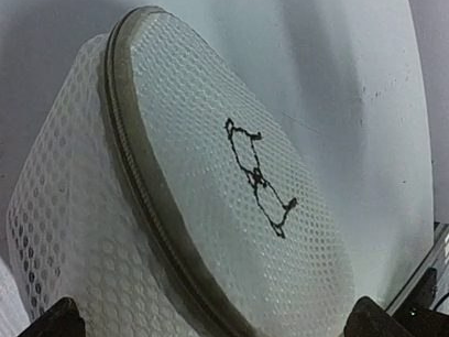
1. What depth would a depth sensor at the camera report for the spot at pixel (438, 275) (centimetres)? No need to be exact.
53cm
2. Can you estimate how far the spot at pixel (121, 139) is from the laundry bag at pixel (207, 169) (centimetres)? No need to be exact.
3cm
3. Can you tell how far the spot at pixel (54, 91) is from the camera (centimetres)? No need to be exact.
18cm
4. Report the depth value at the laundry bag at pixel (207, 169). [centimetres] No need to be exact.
11cm
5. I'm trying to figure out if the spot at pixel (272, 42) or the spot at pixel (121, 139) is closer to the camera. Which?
the spot at pixel (121, 139)
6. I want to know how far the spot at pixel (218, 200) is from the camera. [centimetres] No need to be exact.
11cm
